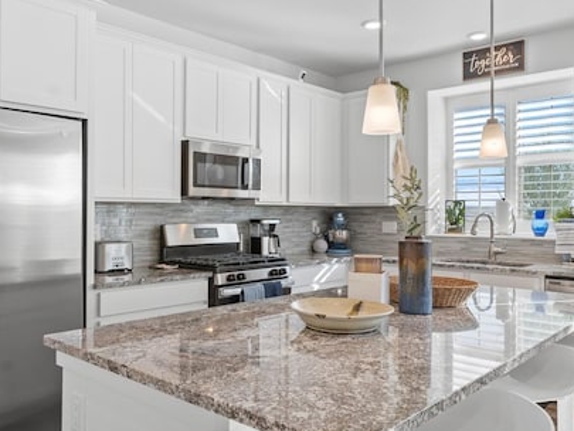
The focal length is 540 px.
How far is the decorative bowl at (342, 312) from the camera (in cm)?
158.4
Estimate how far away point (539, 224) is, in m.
4.215
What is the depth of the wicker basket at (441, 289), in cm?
199.2
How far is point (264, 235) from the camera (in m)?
4.586
